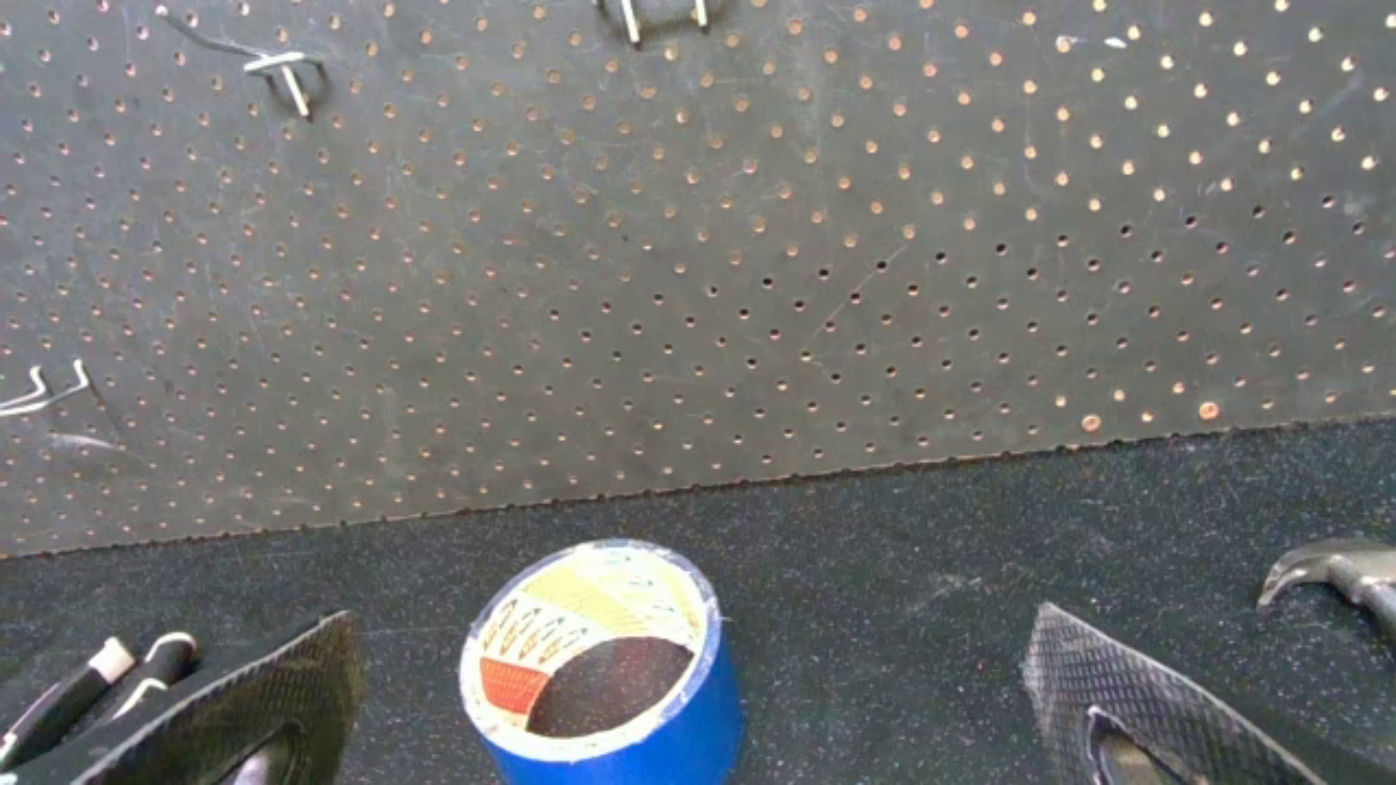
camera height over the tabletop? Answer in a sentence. It's 22.9 centimeters up.
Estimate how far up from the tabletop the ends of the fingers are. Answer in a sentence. I'd estimate 15.2 centimeters.
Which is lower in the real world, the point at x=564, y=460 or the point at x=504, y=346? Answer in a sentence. It's the point at x=564, y=460.
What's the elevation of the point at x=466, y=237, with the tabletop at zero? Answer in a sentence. Its height is 14.4 centimeters.
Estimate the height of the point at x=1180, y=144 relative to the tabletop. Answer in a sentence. It's 13.3 centimeters up.
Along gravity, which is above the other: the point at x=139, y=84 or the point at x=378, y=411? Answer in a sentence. The point at x=139, y=84 is higher.
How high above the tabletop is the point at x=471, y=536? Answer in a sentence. It's 0.0 centimeters up.
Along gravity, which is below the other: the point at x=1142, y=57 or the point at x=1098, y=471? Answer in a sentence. The point at x=1098, y=471 is lower.
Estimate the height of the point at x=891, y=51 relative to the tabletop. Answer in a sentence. It's 18.6 centimeters up.
